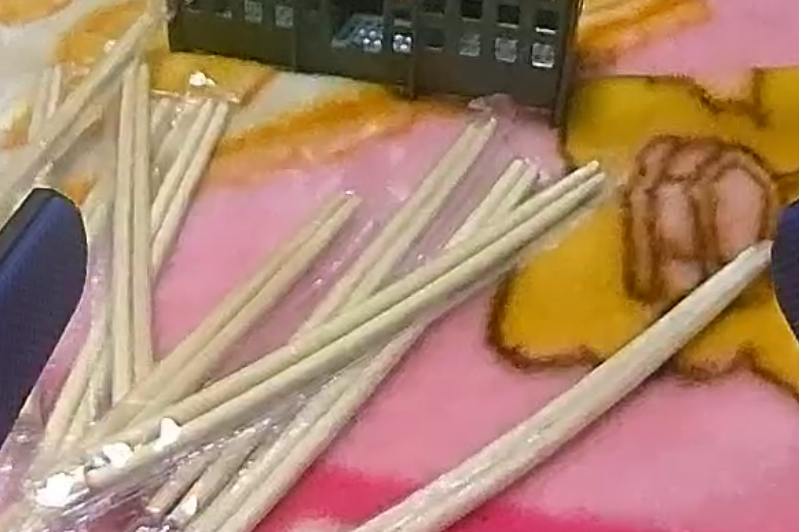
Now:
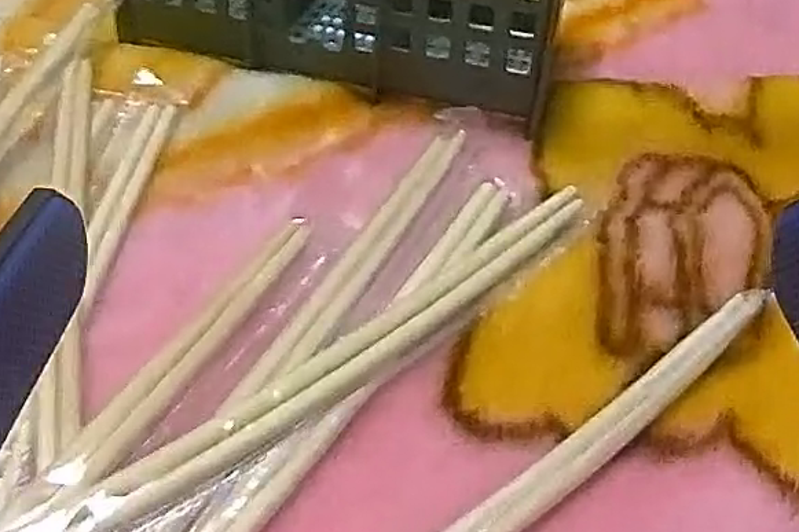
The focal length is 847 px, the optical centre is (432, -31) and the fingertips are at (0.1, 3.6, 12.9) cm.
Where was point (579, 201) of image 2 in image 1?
[603, 174]
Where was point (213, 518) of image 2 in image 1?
[280, 438]
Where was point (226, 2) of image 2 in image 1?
[273, 11]
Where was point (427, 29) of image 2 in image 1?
[459, 29]
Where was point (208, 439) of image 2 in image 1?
[270, 370]
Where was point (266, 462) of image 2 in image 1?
[327, 390]
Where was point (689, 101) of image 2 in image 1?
[698, 88]
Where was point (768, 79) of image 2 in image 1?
[770, 69]
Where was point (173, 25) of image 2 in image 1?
[223, 35]
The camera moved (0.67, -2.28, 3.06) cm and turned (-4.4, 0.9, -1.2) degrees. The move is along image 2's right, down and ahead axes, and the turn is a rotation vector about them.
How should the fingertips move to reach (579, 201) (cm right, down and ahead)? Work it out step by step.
In image 1: (603, 174)
Lens distortion: small
Without the rotation = (603, 174) rotated by (4.4, -0.9, 1.2) degrees = (583, 109)
Parallax in y = 109 − 201 = -92 px
Pixels from centre = 109 − (-31) = 140 px
Depth = (focal length × move down − pixels from centre × move ahead) / parallax = (847 × (-2.28) − 140 × 3.06) / (-92) = (-1931.16 − 428.4) / (-92) = -2359.56 / (-92) = 25.6 cm
Right of the camera ≈ 4.6 cm
Down from the camera ≈ 7.3 cm
From the fingertips = (right, down, depth) − fingertips = (4.6, 7.3, 25.6) − (0.1, 3.6, 12.9) = (4.5, 3.7, 12.7) cm
If I closed now, would that point be between the fingertips? no
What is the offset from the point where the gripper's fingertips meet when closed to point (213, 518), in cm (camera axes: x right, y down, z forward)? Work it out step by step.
In image 1: (280, 438)
Lens distortion: too large to triangulate
Estimated depth ≈ 14.7 cm
Right of the camera ≈ -4.6 cm
Down from the camera ≈ 11.6 cm
From the fingertips = (right, down, depth) − fingertips = (-4.6, 11.6, 14.7) − (0.1, 3.6, 12.9) = (-4.7, 8.0, 1.8) cm
If I closed now, would that point be between the fingertips? no
